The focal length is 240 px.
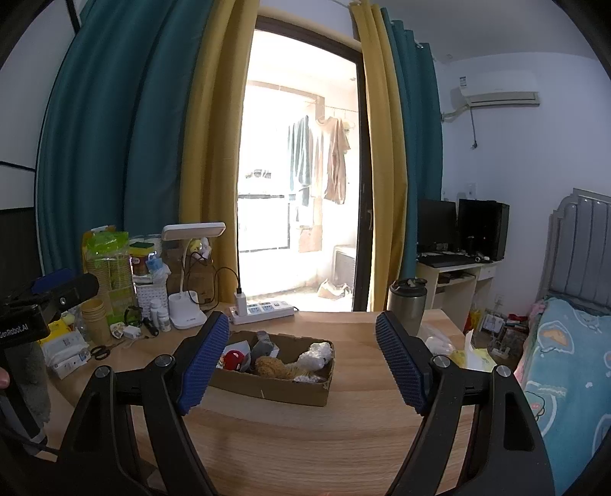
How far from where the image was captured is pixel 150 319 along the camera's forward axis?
553mm

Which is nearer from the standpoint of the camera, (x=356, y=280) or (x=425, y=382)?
(x=425, y=382)

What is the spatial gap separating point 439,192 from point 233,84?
5.112ft

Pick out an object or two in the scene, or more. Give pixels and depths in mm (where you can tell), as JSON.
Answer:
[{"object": "steel mug", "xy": [407, 305], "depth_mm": 444}, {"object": "bed", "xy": [565, 363]}, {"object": "desk lamp", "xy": [186, 313], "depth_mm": 608}]

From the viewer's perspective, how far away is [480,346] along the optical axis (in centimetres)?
142.9

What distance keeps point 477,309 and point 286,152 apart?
6.766 feet

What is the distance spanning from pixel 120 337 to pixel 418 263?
1469 millimetres

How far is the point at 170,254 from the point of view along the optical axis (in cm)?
68.3

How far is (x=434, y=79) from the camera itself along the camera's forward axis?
1282mm

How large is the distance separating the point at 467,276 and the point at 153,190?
188.0 cm

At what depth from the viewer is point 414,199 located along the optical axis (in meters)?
1.151

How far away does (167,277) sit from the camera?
1.967 ft

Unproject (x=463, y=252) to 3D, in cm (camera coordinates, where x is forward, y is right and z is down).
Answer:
(153.8, 127.5, 2.0)

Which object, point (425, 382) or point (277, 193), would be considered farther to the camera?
point (277, 193)

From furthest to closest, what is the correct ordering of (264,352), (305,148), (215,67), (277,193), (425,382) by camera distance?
(277,193) → (305,148) → (215,67) → (264,352) → (425,382)

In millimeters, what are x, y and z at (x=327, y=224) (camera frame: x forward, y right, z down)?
(1990, 217, -216)

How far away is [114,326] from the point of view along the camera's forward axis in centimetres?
46.0

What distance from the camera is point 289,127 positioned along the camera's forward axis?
1.711 meters
